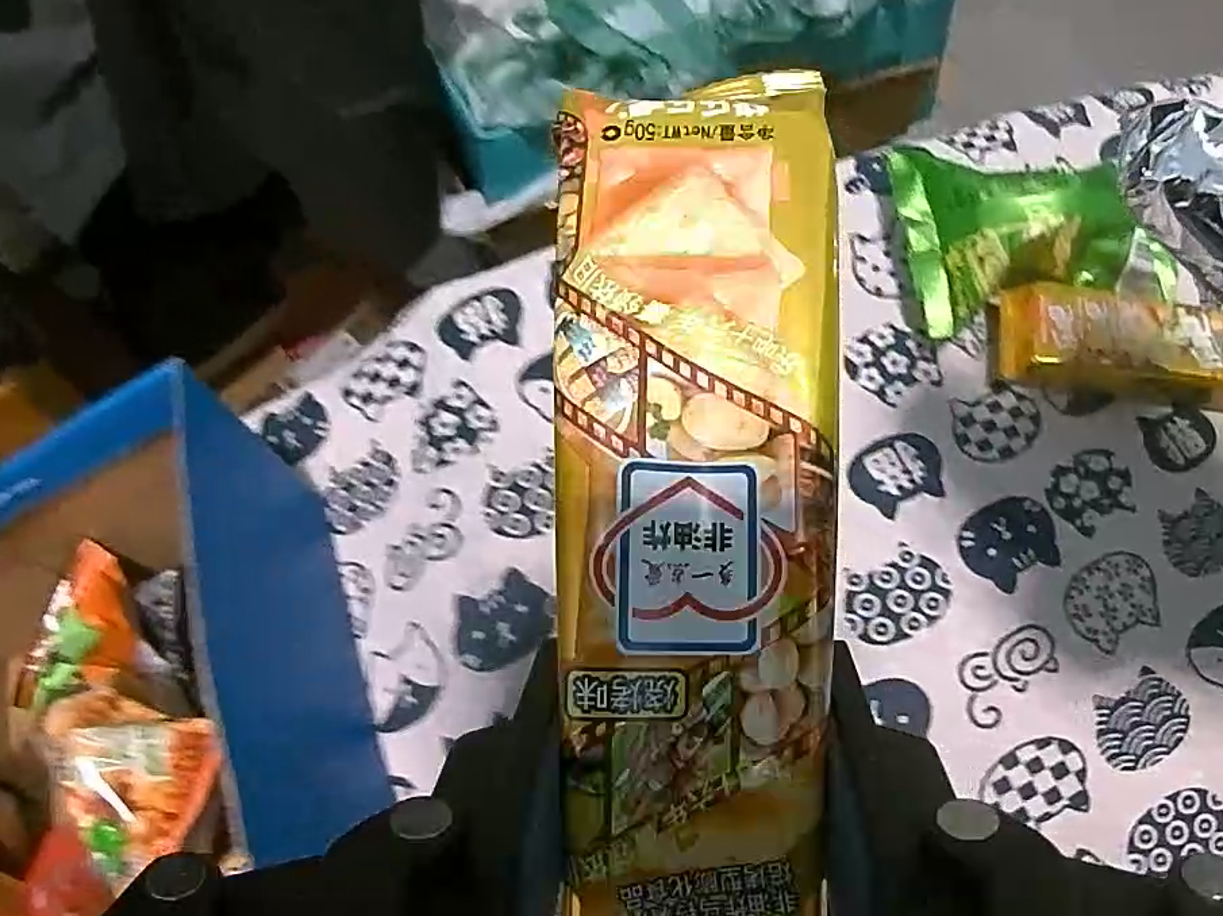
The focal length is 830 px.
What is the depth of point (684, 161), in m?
0.113
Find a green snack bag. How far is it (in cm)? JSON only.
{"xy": [980, 234], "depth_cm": 30.7}
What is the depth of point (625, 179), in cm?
11.3
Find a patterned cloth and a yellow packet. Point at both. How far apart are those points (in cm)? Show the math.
Patterned cloth: pixel (1153, 631), depth ≈ 27.5 cm
Yellow packet: pixel (695, 210), depth ≈ 11.1 cm
Offset across the image ≈ 20.4 cm
Depth offset = 27.5 - 11.1 = 16.4 cm
Total distance = sqrt(offset across the image^2 + depth offset^2) = sqrt(20.4^2 + 16.4^2) = 26.2 cm
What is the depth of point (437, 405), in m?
0.329
